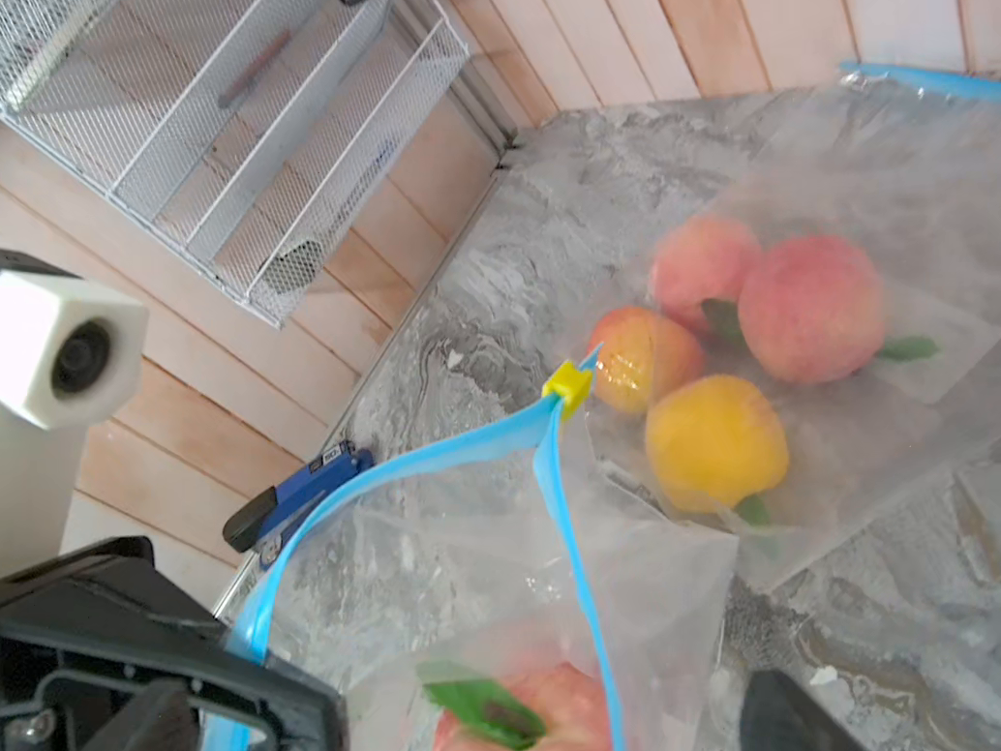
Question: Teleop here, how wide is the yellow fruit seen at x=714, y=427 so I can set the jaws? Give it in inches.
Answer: around 2.8 in

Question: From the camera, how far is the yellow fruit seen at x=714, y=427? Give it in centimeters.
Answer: around 34.6 cm

